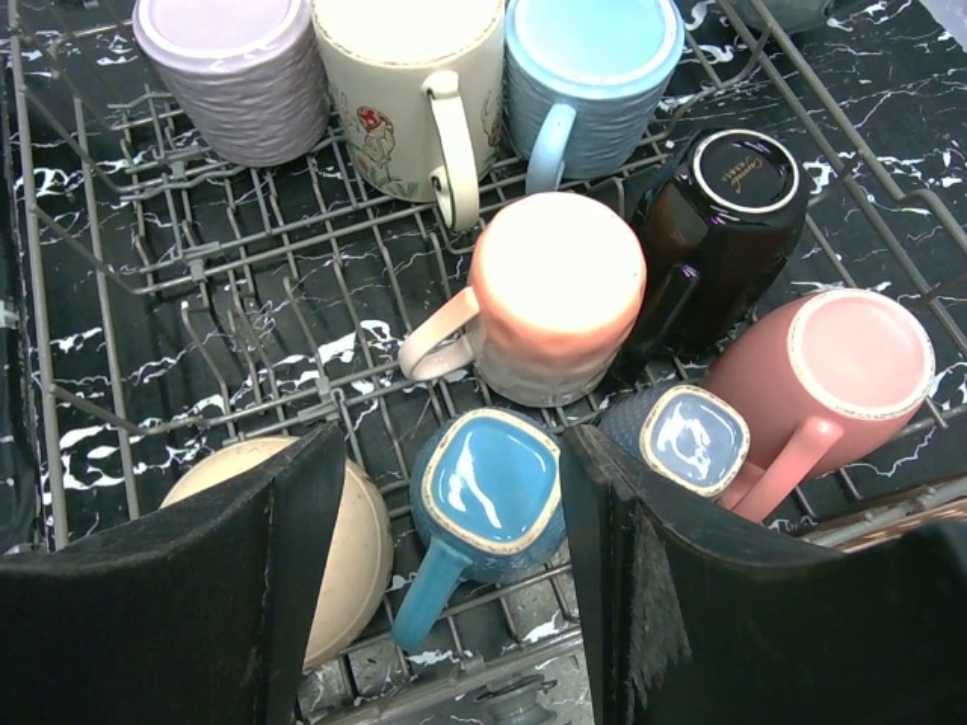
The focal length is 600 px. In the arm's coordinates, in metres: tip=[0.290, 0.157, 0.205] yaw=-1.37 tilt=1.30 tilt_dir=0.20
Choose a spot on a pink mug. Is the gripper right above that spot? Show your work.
Pink mug: at (827, 376)
Where the gripper would land: (460, 497)
Gap right in the picture ≈ 0.147 m
Gap up in the picture ≈ 0.046 m
Picture right, in the arm's axes = (cos(yaw), sin(yaw)) = (cos(-1.37), sin(-1.37)) = (0.199, -0.980)
Picture up, in the arm's axes = (-sin(yaw), cos(yaw)) = (0.980, 0.199)
Move = gap right × picture right + gap up × picture up = 0.147 × (0.199, -0.980) + 0.046 × (0.980, 0.199) = (0.074, -0.135) m
Target = tip + move = (0.290, 0.157) + (0.074, -0.135) = (0.364, 0.022) m
Length of the move = √(0.074² + (-0.135)²) = 0.154 m
Lined up (within 0.02 m)? 0.154 ≥ 0.02, so no
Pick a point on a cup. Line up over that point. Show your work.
Cup: at (549, 302)
Where the gripper would land: (460, 497)
Gap right in the picture ≈ 0.038 m
Gap up in the picture ≈ 0.086 m
Picture right, in the arm's axes = (cos(yaw), sin(yaw)) = (cos(-1.37), sin(-1.37)) = (0.199, -0.980)
Picture up, in the arm's axes = (-sin(yaw), cos(yaw)) = (0.980, 0.199)
Move = gap right × picture right + gap up × picture up = 0.038 × (0.199, -0.980) + 0.086 × (0.980, 0.199) = (0.092, -0.020) m
Target = tip + move = (0.290, 0.157) + (0.092, -0.020) = (0.382, 0.137) m
Length of the move = √(0.092² + (-0.020)²) = 0.094 m
Lined up before the move (within 0.02 m)? 0.094 ≥ 0.02, so no
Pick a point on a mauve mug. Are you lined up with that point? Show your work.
Mauve mug: at (239, 64)
Where the gripper would land: (460, 497)
Gap right in the picture ≈ -0.123 m
Gap up in the picture ≈ 0.238 m
Picture right, in the arm's axes = (cos(yaw), sin(yaw)) = (cos(-1.37), sin(-1.37)) = (0.199, -0.980)
Picture up, in the arm's axes = (-sin(yaw), cos(yaw)) = (0.980, 0.199)
Move = gap right × picture right + gap up × picture up = -0.123 × (0.199, -0.980) + 0.238 × (0.980, 0.199) = (0.209, 0.168) m
Target = tip + move = (0.290, 0.157) + (0.209, 0.168) = (0.499, 0.325) m
Length of the move = √(0.209² + 0.168²) = 0.268 m
Lined up (within 0.02 m)? 0.268 ≥ 0.02, so no
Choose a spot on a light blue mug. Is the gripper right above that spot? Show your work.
Light blue mug: at (593, 64)
Where the gripper would land: (460, 497)
Gap right in the picture ≈ 0.070 m
Gap up in the picture ≈ 0.236 m
Picture right, in the arm's axes = (cos(yaw), sin(yaw)) = (cos(-1.37), sin(-1.37)) = (0.199, -0.980)
Picture up, in the arm's axes = (-sin(yaw), cos(yaw)) = (0.980, 0.199)
Move = gap right × picture right + gap up × picture up = 0.070 × (0.199, -0.980) + 0.236 × (0.980, 0.199) = (0.245, -0.022) m
Target = tip + move = (0.290, 0.157) + (0.245, -0.022) = (0.535, 0.135) m
Length of the move = √(0.245² + (-0.022)²) = 0.246 m
Lined up (within 0.02 m)? 0.246 ≥ 0.02, so no
